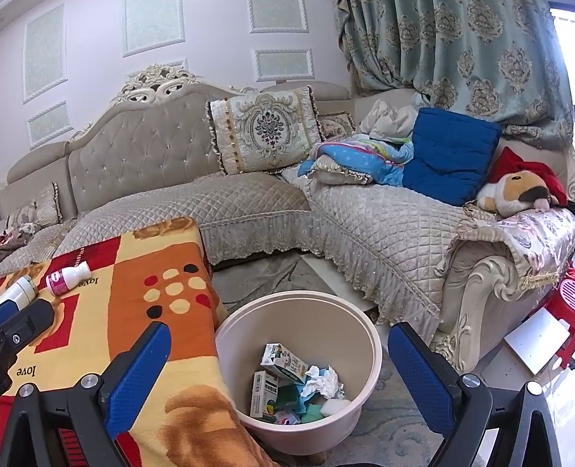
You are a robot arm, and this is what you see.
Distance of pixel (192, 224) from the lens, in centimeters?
Its depth is about 64.5 cm.
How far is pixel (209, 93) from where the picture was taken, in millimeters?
Estimated at 1556 mm.
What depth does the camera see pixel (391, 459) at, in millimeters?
About 442 mm from the camera.
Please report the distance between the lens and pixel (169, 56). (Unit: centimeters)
Estimated at 146.9 cm.
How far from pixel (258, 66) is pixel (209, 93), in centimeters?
About 48.6 cm.
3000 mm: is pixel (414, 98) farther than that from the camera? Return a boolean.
false
